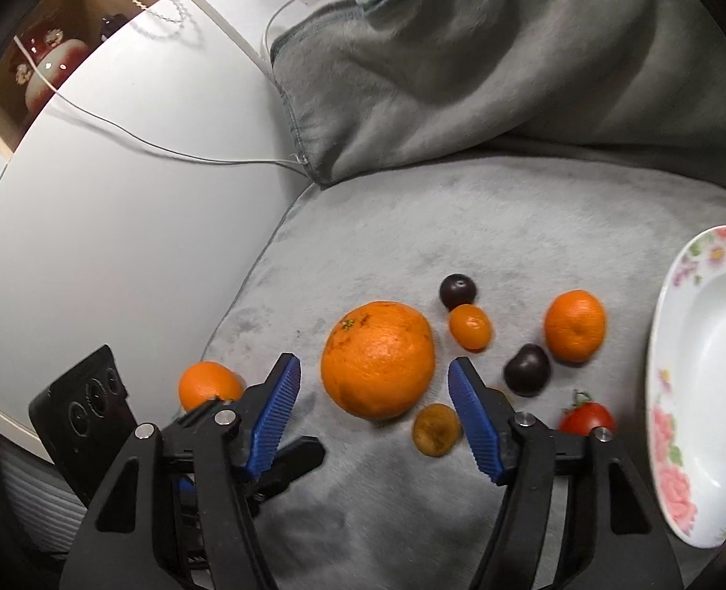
camera range to the grey blanket at 464,233: 209 millimetres
the large orange at 379,359 camera depth: 144 millimetres
sensor-to-point at 317,166 distance: 325 millimetres
estimated 3D distance, the grey blanket at 464,233 to the point at 272,510: 265 millimetres
depth to the point at 235,85: 281 millimetres
the point at 585,131 depth (from camera): 153 millimetres
more distant: the point at 180,190 or the point at 496,101: The point at 180,190
the point at 589,395 depth estimate: 112 millimetres
